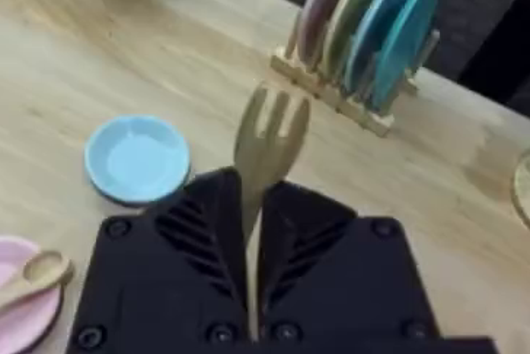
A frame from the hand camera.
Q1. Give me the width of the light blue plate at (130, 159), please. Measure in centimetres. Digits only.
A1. 7.8

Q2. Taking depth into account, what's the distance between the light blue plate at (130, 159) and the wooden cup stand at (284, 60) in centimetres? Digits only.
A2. 17.3

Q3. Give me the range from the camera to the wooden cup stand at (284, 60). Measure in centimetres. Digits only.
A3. 49.3

